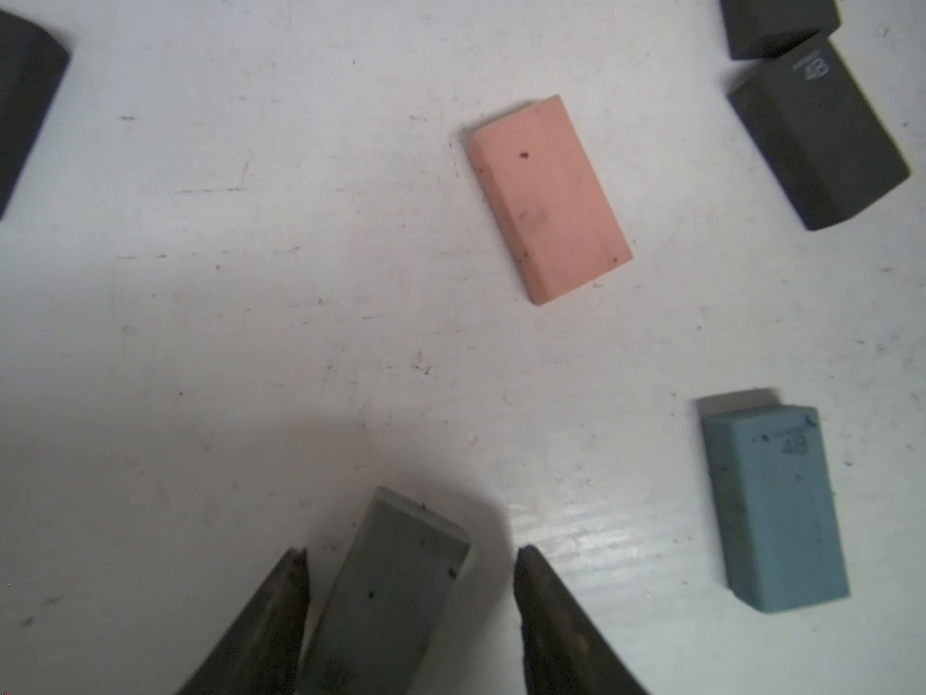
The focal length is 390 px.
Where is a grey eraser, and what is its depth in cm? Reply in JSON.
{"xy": [387, 607], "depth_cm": 8.7}
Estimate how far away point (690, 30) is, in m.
0.111
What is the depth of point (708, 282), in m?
0.106
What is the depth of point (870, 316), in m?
0.109
